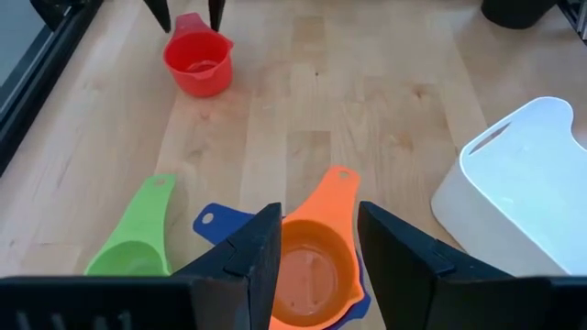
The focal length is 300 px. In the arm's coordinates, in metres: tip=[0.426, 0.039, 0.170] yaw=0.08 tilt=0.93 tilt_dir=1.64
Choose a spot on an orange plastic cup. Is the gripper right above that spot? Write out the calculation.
Orange plastic cup: pixel (312, 270)
Where the gripper would land: (308, 298)
Offset right in the image ≈ 0.004 m
Offset up in the image ≈ 0.022 m
Image right, in the arm's axes = (cos(yaw), sin(yaw)) = (cos(0.08), sin(0.08)) = (0.997, 0.080)
Image up, in the arm's axes = (-sin(yaw), cos(yaw)) = (-0.080, 0.997)
Move = offset right · image right + offset up · image up = 0.004 · (0.997, 0.080) + 0.022 · (-0.080, 0.997) = (0.002, 0.022) m
Goal = tip + move = (0.426, 0.039) + (0.002, 0.022) = (0.428, 0.061) m
Length of the move = √(0.002² + 0.022²) = 0.022 m
Lined up (within 0.02 m)? 0.022 ≥ 0.02, so no
